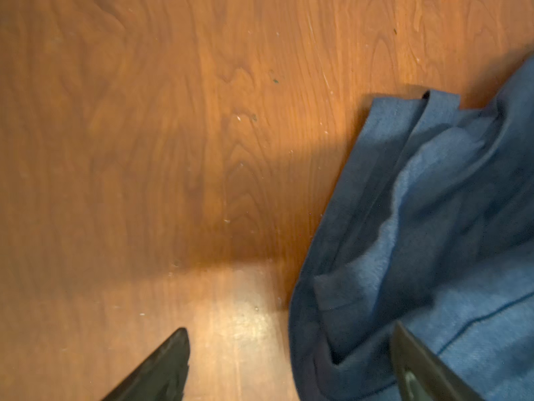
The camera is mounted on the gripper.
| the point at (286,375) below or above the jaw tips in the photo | Below. |
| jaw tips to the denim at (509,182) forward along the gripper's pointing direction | 5 inches. |
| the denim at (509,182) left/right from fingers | 8 inches right. |
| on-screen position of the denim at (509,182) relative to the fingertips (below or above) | Above. |
